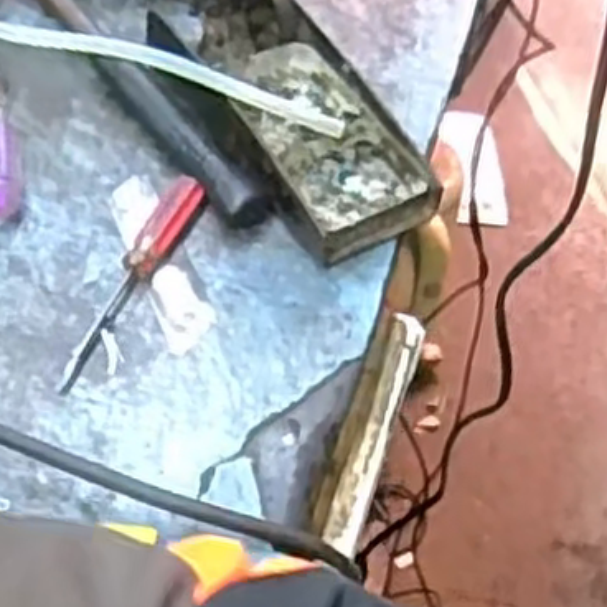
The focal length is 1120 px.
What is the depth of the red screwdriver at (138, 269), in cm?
49.7
